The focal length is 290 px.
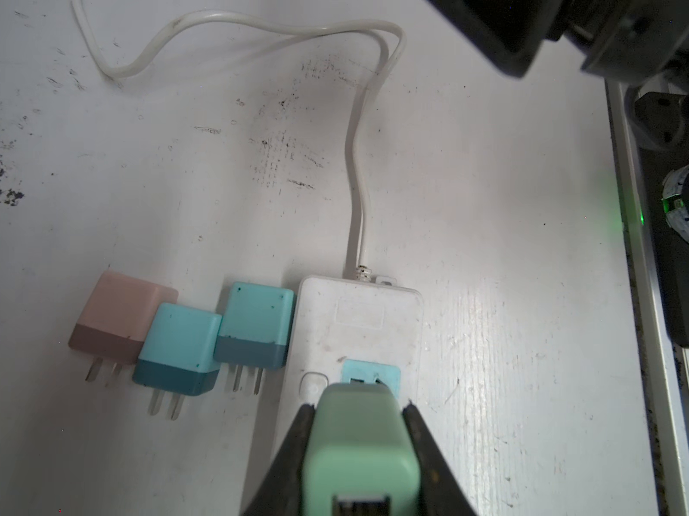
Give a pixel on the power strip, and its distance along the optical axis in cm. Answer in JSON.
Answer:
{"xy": [357, 321], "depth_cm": 17.6}

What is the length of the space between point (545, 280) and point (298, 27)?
0.282 meters

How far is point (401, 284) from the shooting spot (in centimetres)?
21.0

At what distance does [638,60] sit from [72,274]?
0.978 feet

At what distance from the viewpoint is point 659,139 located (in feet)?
0.733

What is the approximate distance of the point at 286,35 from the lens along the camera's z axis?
25.3cm

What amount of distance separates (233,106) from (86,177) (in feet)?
0.391

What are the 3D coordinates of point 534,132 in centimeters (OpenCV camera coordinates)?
(16.2, -10.0, 23.7)

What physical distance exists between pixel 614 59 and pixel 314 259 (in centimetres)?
17.9

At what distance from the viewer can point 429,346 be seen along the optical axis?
203mm

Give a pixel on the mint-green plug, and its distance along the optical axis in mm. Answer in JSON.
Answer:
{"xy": [361, 450], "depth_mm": 65}

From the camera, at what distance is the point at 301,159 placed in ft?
0.755

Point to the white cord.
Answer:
(361, 182)

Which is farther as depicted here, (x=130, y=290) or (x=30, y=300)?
(x=30, y=300)

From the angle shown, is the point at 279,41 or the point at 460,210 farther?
the point at 279,41

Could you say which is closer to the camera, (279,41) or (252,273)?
(252,273)

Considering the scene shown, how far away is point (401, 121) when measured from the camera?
0.238 metres

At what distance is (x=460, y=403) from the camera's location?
0.195 meters

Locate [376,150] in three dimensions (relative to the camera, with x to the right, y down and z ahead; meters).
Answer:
(0.026, -0.081, 0.232)

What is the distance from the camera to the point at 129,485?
18.6 cm
